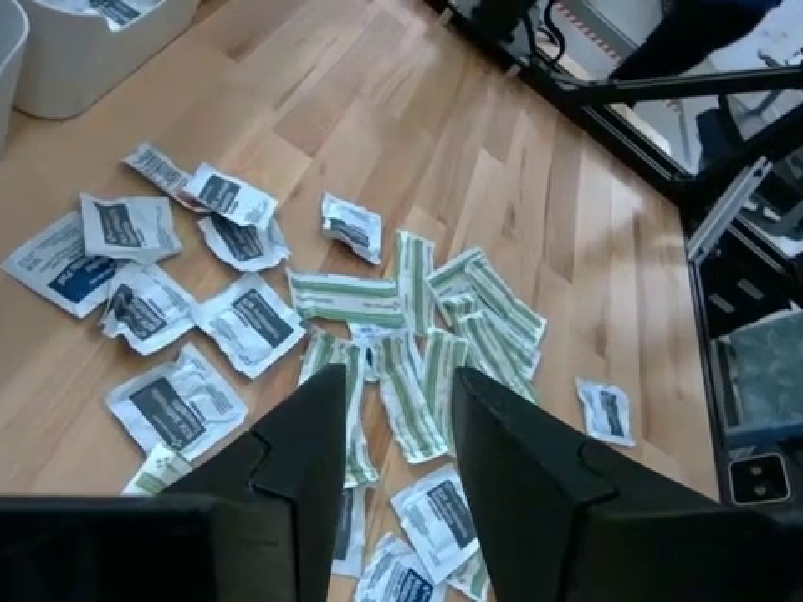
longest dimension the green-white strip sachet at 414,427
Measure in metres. 0.081 metres
